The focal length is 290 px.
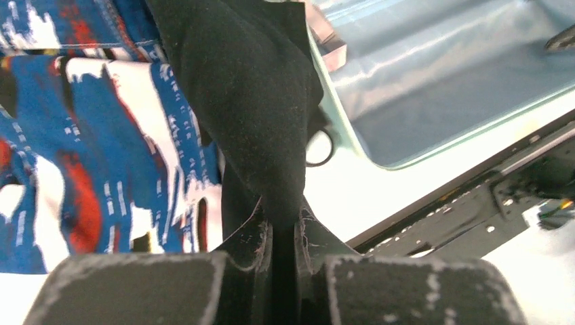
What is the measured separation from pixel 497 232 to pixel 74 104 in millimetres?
621

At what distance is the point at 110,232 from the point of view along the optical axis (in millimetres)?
299

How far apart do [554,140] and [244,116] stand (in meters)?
0.60

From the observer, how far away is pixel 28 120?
0.25 meters

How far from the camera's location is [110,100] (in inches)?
9.48

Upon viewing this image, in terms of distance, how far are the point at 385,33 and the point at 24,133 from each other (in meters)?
0.45

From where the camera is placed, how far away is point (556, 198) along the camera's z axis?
475mm

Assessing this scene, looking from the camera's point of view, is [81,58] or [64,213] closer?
[81,58]

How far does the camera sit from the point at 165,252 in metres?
0.30

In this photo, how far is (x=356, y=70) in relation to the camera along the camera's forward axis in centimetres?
41.3

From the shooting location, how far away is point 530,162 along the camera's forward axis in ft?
1.61

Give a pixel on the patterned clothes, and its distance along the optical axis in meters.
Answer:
(102,135), 0.268 meters

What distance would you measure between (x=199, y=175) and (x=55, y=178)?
0.15 meters

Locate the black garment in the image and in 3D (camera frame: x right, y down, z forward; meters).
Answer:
(251,88), at (-0.018, -0.035, 0.135)

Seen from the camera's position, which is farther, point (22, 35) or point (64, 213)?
point (64, 213)

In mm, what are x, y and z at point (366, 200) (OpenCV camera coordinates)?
(123, 59, 462)

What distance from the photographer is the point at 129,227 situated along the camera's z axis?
0.991ft

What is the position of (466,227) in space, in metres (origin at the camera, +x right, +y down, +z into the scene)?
(0.299, 0.108, 0.488)

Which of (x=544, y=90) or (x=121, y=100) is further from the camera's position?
(x=544, y=90)
